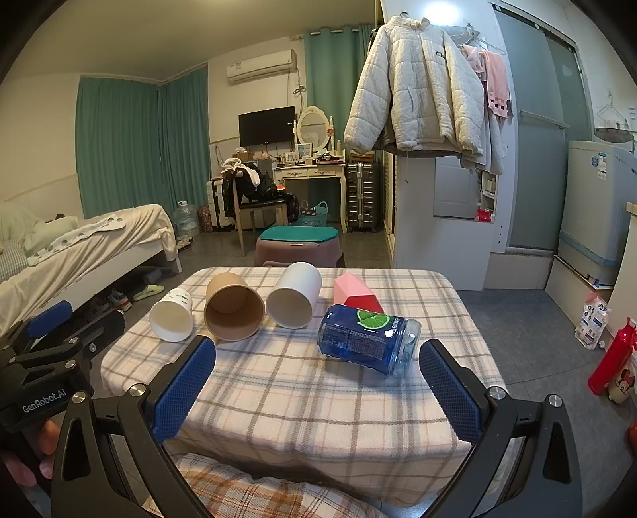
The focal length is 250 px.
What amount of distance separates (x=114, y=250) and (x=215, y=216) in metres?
1.75

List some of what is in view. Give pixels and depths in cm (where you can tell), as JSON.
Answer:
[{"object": "brown paper cup", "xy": [233, 307], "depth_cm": 39.7}, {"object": "red bottle", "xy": [611, 357]}, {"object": "lime label", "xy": [370, 345], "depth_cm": 24.4}, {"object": "plain white cup", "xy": [294, 299], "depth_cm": 34.2}, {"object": "pink faceted cup", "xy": [356, 297], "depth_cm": 31.8}, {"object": "small white printed cup", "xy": [172, 315], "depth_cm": 32.0}]

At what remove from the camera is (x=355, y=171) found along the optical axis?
2237 millimetres

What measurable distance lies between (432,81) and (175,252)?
2.00m

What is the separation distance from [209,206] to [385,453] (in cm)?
311.7

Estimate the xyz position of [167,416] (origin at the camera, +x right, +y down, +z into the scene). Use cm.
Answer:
(-5.1, 5.0, 6.0)

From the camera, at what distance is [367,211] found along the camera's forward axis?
2390mm

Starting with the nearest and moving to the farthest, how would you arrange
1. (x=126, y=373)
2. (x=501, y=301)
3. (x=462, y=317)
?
1. (x=126, y=373)
2. (x=462, y=317)
3. (x=501, y=301)

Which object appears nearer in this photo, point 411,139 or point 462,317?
point 462,317

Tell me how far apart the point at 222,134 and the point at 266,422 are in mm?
3395

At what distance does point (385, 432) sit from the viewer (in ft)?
0.64

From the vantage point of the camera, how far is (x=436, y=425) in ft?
0.62

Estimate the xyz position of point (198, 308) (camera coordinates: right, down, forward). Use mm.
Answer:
(-224, 76, 419)

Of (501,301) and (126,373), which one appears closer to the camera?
(126,373)

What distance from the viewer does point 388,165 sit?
201.5 centimetres

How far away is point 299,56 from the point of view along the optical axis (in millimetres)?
2127

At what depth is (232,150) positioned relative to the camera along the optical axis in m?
2.80

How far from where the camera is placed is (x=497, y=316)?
105.4 centimetres
